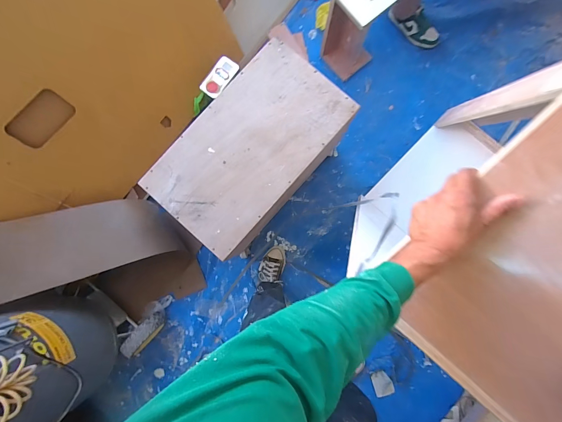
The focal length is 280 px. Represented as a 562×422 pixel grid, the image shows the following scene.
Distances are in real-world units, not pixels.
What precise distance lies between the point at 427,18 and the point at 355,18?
532mm

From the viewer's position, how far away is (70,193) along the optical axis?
3.331 ft

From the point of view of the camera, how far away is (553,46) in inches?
52.62

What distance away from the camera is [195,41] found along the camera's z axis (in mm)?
1047

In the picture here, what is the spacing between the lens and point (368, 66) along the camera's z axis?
1.335 m

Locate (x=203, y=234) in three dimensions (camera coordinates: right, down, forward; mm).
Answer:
(-251, 77, 917)

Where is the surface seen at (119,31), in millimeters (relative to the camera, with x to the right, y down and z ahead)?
(-524, -582, 920)

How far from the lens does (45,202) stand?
976 millimetres

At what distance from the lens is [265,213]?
3.045 ft

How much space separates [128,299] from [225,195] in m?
0.728

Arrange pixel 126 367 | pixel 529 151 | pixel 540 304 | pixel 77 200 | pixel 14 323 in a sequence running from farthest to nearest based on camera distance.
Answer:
pixel 126 367 > pixel 77 200 > pixel 14 323 > pixel 540 304 > pixel 529 151

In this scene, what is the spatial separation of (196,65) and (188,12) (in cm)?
16.6

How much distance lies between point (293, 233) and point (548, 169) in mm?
978

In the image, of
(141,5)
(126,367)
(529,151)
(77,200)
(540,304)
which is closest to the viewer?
(529,151)

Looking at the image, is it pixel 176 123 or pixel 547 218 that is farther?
pixel 176 123

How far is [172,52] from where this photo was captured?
1.034m

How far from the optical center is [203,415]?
218 millimetres

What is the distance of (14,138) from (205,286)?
84.6 centimetres

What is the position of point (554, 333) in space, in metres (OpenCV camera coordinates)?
(0.430, 0.192, 0.445)

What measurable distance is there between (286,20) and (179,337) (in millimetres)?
1551

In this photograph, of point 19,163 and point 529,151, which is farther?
point 19,163

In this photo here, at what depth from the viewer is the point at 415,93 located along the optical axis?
4.320ft

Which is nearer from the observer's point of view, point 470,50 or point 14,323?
point 14,323
